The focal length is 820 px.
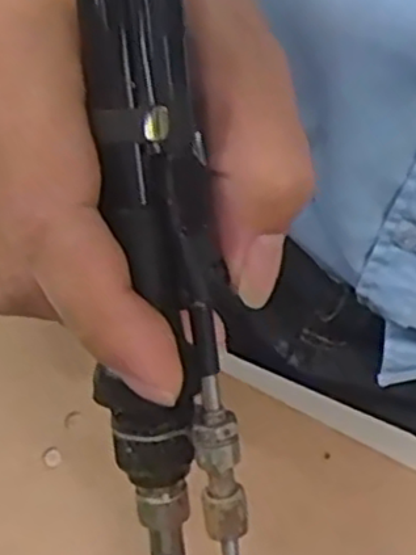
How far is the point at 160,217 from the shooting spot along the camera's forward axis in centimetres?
18.2

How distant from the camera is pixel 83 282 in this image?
0.554 feet

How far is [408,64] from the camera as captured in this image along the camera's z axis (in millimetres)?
296

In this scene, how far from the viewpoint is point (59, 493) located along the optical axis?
0.255 meters

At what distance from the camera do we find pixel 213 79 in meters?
0.187

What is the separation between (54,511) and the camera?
0.253m

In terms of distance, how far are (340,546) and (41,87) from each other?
164 mm

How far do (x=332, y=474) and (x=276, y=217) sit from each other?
4.18 inches

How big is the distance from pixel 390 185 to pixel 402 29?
0.259 ft

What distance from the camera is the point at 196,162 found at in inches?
7.12

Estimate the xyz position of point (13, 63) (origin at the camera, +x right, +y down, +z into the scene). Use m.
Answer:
(-0.040, -0.044, 0.169)

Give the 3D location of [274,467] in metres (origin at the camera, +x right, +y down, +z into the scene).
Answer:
(0.021, 0.059, 0.257)

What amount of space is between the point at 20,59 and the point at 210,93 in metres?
0.043

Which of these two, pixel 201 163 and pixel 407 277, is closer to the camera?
pixel 201 163

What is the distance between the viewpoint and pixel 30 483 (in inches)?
10.11

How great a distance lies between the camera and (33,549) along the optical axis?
24.9 cm

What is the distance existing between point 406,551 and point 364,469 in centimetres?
2.7

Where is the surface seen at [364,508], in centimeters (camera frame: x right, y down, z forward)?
(4.8, 7.1, 25.4)

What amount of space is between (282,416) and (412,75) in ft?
0.446

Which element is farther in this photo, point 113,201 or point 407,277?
point 407,277
